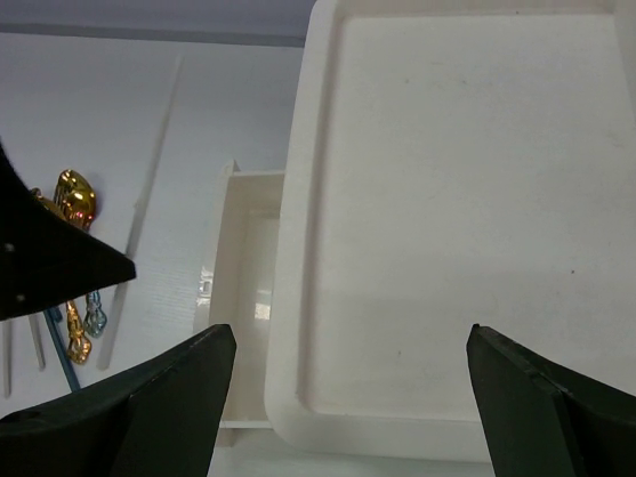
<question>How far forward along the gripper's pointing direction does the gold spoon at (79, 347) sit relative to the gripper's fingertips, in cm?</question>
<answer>16.5 cm</answer>
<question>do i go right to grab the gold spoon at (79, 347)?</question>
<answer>no</answer>
